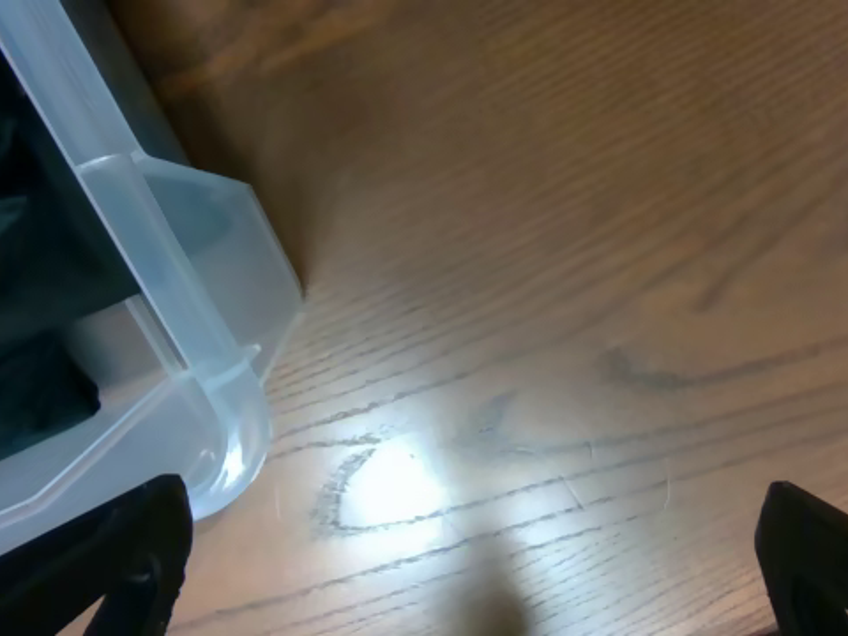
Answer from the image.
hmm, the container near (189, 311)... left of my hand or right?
left
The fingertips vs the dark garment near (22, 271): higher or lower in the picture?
lower
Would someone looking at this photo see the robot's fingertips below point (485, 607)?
no
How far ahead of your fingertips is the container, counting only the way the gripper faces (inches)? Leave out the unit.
2.2
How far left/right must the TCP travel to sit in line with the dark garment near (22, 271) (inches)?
left: 6.2
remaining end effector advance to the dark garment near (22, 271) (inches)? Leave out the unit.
4.5
